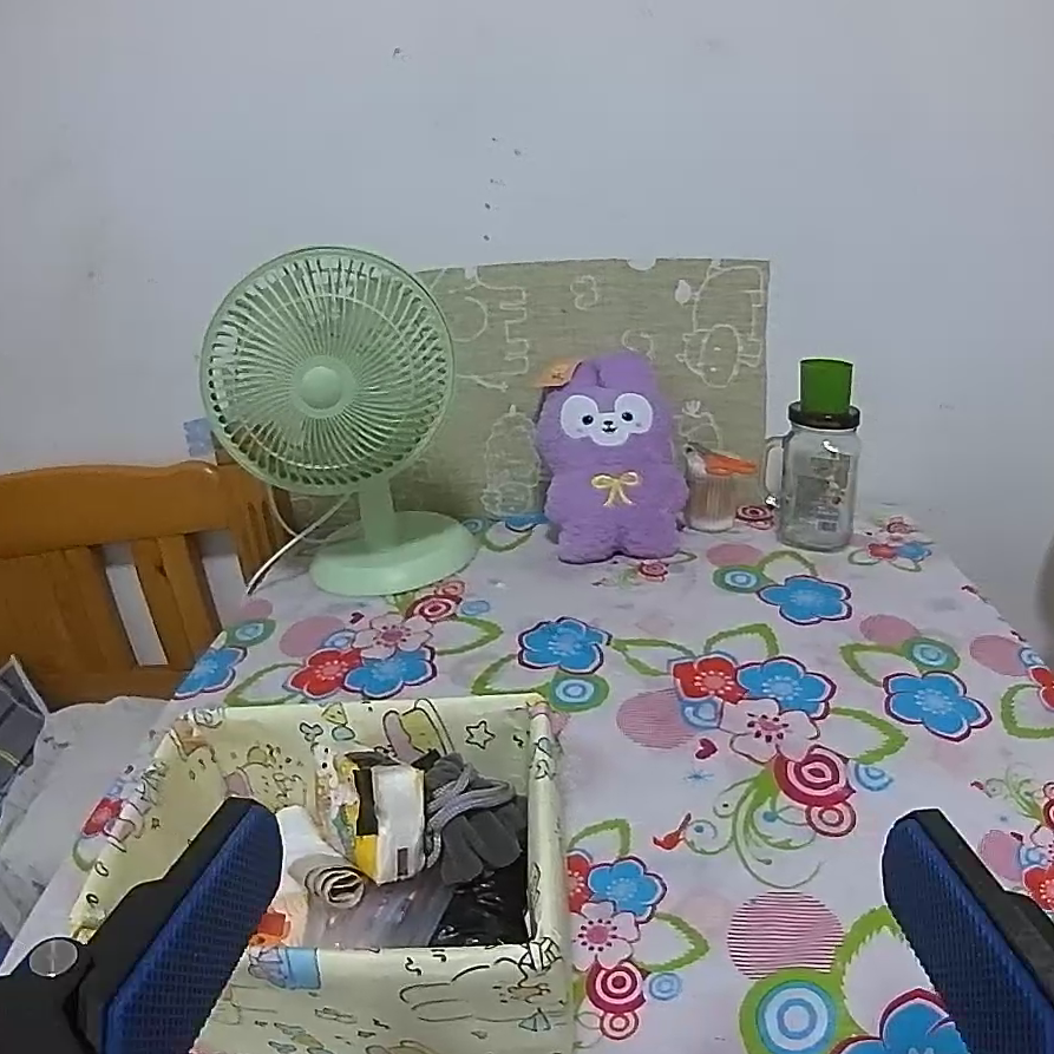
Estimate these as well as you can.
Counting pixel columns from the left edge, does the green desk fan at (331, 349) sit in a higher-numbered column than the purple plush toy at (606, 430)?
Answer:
no
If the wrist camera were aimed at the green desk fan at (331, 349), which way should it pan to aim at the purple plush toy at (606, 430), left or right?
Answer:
right
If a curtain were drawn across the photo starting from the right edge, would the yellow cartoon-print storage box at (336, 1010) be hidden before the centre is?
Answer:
no
